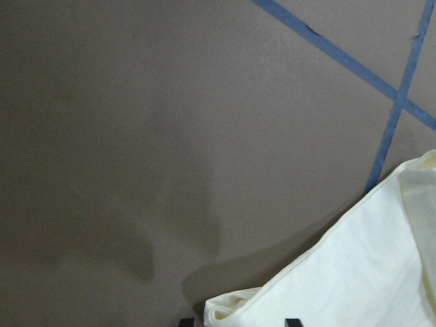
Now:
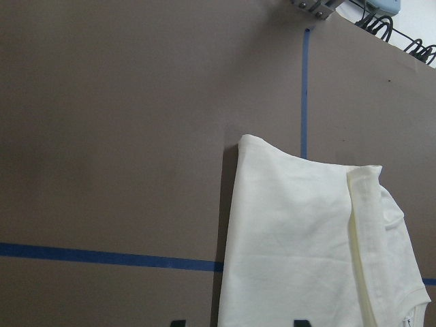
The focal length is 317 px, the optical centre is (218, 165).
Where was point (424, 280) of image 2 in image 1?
out of view
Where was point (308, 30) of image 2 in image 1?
out of view
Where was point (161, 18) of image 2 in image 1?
out of view
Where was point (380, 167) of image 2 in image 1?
out of view
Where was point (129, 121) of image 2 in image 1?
out of view
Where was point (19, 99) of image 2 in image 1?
out of view
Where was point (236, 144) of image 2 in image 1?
out of view
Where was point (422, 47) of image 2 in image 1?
out of view
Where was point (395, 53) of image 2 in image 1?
out of view
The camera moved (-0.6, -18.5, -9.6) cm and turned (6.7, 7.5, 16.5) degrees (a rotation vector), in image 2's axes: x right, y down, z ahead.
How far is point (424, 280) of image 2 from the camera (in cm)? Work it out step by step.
Match in image 1: out of view, so can't triangulate
Estimated depth: about 47.1 cm
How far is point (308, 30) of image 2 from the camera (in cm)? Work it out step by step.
Match in image 1: out of view, so can't triangulate
Estimated depth: about 47.0 cm
